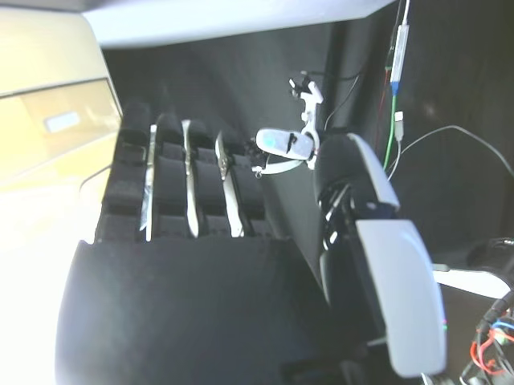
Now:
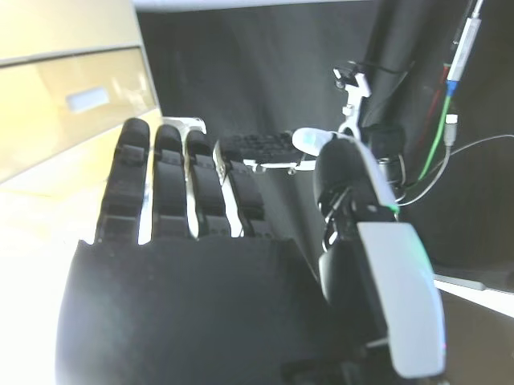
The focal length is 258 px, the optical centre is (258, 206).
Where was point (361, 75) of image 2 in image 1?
[312, 83]
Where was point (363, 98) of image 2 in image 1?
[317, 104]
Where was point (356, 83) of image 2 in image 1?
[309, 91]
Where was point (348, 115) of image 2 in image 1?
[306, 120]
